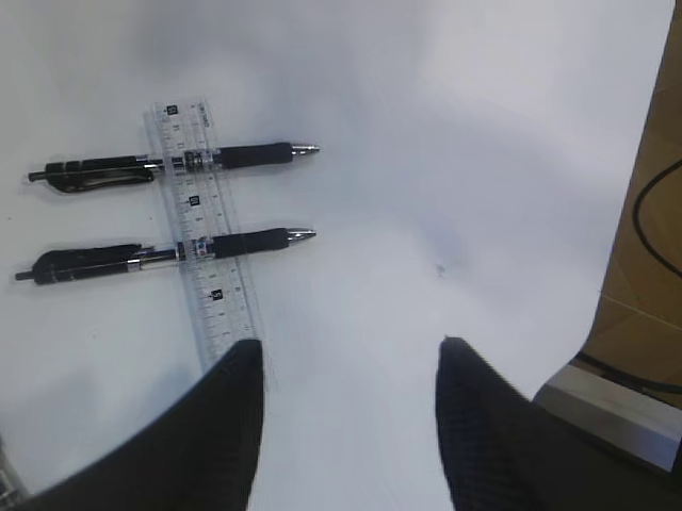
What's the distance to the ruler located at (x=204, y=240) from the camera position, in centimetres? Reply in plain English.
The ruler located at (x=204, y=240) lies at roughly 27.1 centimeters from the camera.
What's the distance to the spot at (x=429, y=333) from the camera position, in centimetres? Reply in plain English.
The spot at (x=429, y=333) lies at roughly 29.1 centimeters from the camera.
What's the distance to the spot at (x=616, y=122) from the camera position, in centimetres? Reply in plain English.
The spot at (x=616, y=122) lies at roughly 33.4 centimeters from the camera.
